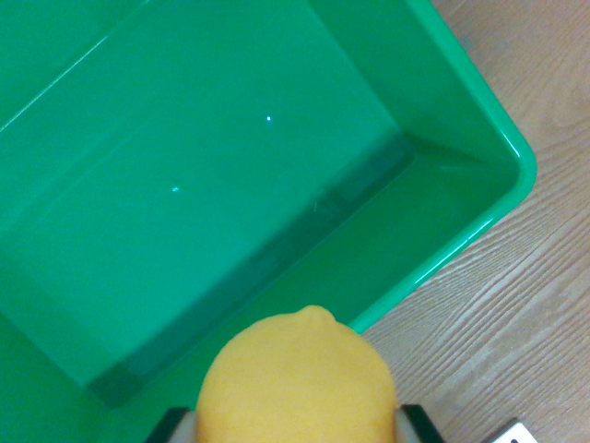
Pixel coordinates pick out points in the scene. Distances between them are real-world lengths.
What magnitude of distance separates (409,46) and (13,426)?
14.68 inches

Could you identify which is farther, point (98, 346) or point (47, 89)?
point (98, 346)

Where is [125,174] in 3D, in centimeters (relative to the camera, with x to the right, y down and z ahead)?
(-13.8, -4.2, 45.0)

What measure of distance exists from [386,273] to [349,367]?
256mm

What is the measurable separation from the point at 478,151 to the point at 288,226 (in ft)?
0.546

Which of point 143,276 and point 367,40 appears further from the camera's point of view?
point 143,276

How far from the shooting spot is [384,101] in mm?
456

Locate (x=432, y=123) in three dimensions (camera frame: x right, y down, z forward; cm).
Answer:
(9.8, -7.6, 41.3)

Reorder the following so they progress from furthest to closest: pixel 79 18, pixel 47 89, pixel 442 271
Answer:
pixel 442 271, pixel 47 89, pixel 79 18

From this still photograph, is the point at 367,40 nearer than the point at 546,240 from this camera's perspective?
Yes

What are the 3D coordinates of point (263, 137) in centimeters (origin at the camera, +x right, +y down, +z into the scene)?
(-2.9, -7.3, 45.6)

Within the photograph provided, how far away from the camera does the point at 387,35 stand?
14.72 inches

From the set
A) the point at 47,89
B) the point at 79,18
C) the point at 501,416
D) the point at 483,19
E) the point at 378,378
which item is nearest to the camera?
the point at 378,378

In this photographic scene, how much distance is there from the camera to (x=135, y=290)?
470 mm

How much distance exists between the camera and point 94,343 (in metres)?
0.475

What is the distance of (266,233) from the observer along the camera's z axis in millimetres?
473

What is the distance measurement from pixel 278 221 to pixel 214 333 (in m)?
0.112

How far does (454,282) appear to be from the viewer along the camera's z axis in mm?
502

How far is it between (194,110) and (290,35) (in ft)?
0.314

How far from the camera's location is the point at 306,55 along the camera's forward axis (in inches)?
17.59

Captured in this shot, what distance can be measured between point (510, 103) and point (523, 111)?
0.044 feet

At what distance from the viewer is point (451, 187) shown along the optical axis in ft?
1.353

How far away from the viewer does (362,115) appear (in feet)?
1.515
